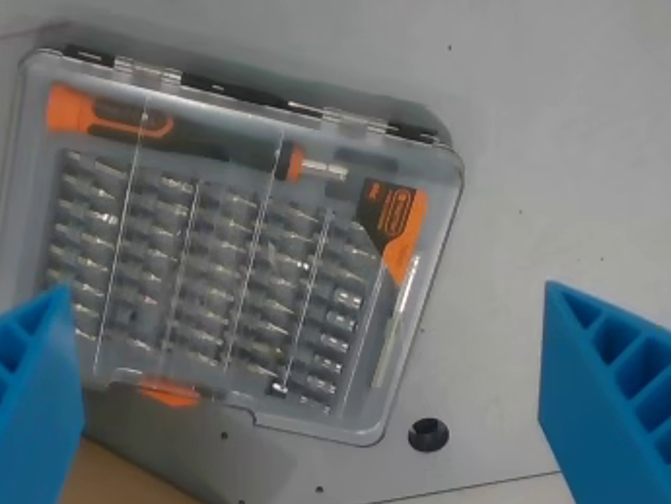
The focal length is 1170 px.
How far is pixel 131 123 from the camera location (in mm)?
438

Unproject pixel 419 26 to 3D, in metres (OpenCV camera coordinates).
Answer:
(0.031, -0.085, 0.448)

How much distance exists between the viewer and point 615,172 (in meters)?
0.472

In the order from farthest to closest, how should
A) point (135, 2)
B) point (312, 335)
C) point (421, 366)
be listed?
point (421, 366)
point (312, 335)
point (135, 2)

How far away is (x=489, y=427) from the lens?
515 millimetres

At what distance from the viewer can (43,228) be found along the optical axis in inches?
18.10

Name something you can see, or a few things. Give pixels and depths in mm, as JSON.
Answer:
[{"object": "flat grey metal table", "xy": [551, 80], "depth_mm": 458}]

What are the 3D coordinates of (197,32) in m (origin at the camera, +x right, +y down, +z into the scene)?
(-0.052, -0.083, 0.447)

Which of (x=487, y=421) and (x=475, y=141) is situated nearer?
(x=475, y=141)

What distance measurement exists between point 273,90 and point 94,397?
15.6 centimetres

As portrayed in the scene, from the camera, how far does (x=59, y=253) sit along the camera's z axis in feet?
1.516

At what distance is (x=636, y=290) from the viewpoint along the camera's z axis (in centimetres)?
49.2

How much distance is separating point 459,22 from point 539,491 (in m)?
0.214

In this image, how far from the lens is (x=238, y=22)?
44.6 centimetres

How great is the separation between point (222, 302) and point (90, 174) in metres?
0.072

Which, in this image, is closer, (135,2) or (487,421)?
(135,2)

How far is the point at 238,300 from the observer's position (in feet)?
1.528
